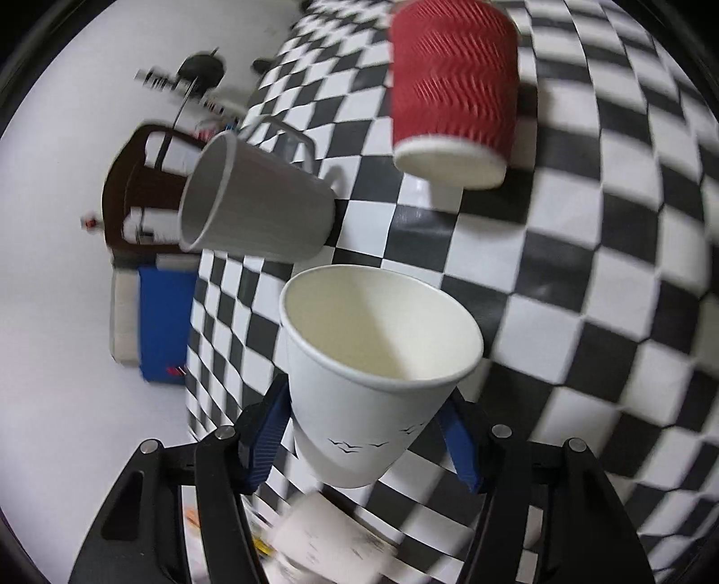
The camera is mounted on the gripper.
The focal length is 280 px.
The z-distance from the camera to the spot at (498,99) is 3.5 in.
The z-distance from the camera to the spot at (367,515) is 7.0 in.
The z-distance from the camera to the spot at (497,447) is 2.6 in.
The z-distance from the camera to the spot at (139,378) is 32.0 in.
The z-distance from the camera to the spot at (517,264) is 5.1 in.
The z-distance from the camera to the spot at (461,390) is 5.7 in.
